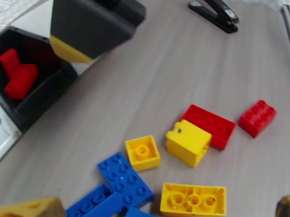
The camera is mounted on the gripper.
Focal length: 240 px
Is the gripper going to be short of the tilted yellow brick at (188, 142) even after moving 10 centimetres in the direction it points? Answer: yes
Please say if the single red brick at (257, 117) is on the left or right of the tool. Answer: right
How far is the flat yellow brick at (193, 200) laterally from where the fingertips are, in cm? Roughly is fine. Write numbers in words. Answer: right three centimetres
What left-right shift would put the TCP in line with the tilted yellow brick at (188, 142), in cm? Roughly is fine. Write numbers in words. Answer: right two centimetres
